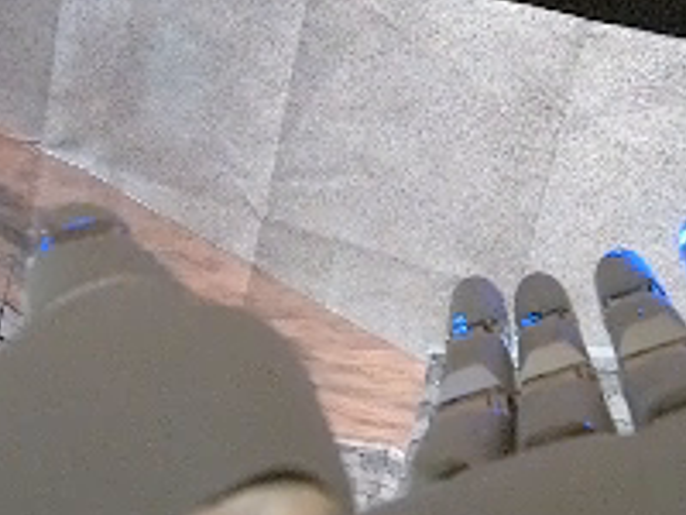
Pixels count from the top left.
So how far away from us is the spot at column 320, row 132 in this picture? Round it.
Around 24 inches.
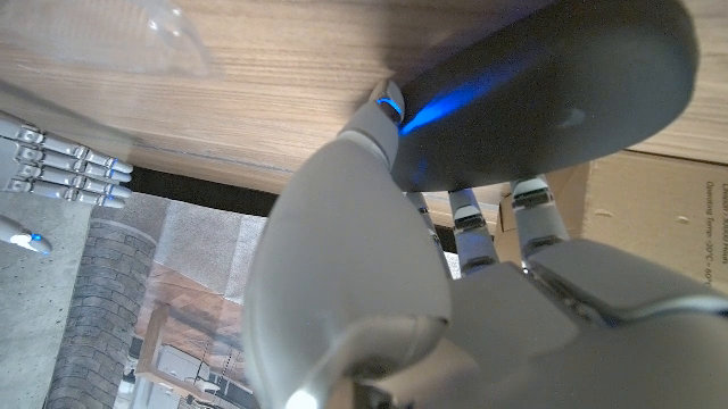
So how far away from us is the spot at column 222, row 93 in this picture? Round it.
Around 8 inches.
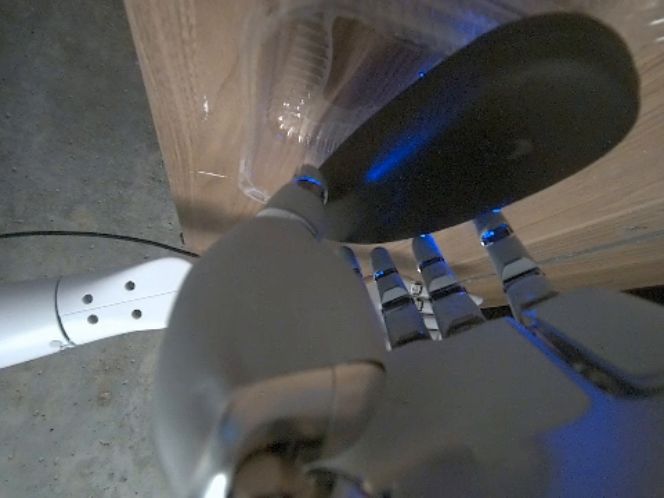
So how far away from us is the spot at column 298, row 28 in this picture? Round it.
Around 6 inches.
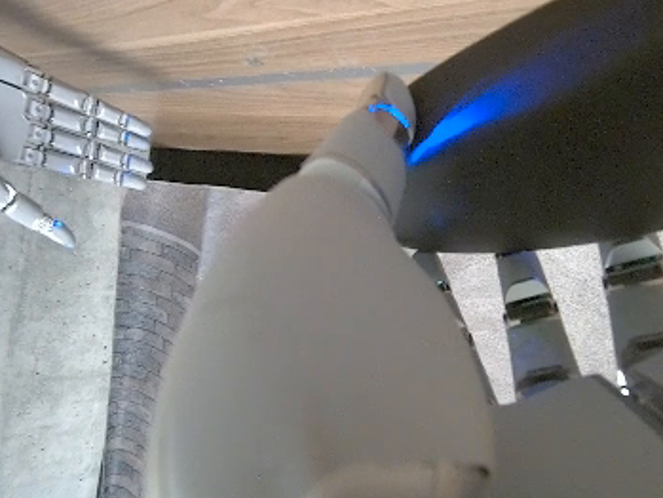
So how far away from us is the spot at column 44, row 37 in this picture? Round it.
Around 20 inches.
